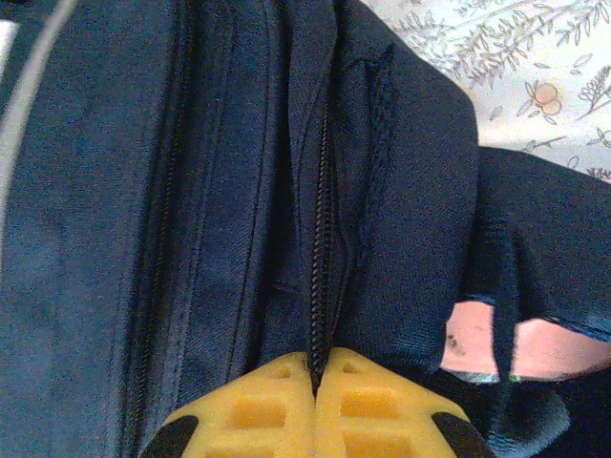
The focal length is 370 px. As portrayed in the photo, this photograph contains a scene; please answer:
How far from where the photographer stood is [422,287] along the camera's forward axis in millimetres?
99

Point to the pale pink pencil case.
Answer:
[519,350]

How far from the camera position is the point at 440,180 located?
0.347ft

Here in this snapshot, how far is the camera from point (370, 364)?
8.3 centimetres

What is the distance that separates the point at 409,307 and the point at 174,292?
0.062 metres

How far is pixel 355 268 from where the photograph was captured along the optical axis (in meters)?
0.098

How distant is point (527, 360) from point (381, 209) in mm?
123

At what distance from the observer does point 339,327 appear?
95mm

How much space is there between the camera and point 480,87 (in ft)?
0.636

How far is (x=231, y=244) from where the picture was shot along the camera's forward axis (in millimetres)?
95

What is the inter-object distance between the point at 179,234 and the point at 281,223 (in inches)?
1.08

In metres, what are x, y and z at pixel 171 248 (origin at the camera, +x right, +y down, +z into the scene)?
(-0.037, 0.005, 0.100)

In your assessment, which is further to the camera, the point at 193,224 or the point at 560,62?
the point at 560,62

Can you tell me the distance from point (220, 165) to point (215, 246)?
0.070ft

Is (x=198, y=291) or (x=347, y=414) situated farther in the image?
(x=198, y=291)

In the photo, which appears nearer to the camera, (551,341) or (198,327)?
(198,327)

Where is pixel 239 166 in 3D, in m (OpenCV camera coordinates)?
(-0.018, -0.016, 0.096)

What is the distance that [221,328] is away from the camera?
9.4 cm
